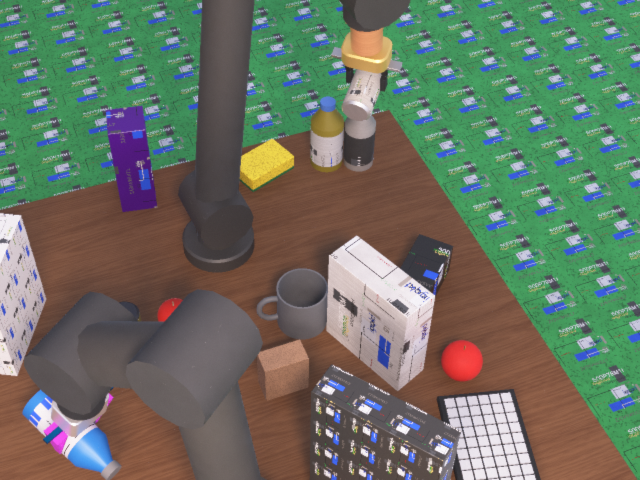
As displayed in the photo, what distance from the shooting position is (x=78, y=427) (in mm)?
1406

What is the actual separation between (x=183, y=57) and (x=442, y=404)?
2.314m

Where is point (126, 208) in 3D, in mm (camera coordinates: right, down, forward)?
(-374, -61, 1936)

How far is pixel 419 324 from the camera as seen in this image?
1.577 metres

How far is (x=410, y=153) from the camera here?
2065 millimetres

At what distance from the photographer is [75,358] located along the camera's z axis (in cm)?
123.8

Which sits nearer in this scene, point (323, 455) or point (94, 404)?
point (94, 404)

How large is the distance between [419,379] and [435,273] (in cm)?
19.2

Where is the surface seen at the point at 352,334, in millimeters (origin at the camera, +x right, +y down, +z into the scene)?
(55, 160, 1692)

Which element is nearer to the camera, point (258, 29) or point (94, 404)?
point (94, 404)

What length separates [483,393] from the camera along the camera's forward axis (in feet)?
5.451

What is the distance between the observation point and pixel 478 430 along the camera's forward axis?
5.285ft

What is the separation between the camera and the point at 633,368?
2.764 m

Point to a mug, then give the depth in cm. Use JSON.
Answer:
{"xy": [299, 294], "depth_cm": 178.8}

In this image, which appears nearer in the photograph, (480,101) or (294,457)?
(294,457)

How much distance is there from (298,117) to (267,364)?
193.0 cm

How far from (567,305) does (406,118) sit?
912 mm

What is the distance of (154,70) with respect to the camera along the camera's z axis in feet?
11.786
